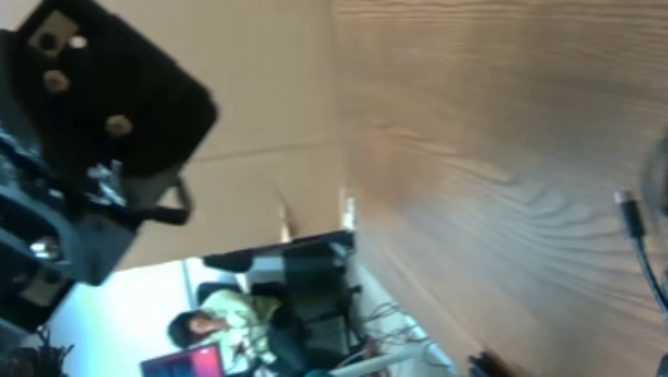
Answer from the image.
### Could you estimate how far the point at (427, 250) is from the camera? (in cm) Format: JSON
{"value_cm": 71.4}

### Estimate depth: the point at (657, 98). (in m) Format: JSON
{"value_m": 0.339}

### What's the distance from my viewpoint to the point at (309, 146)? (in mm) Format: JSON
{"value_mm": 942}

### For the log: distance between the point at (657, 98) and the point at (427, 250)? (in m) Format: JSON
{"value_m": 0.403}

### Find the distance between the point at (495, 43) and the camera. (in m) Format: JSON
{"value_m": 0.492}

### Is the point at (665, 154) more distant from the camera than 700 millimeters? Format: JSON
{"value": false}

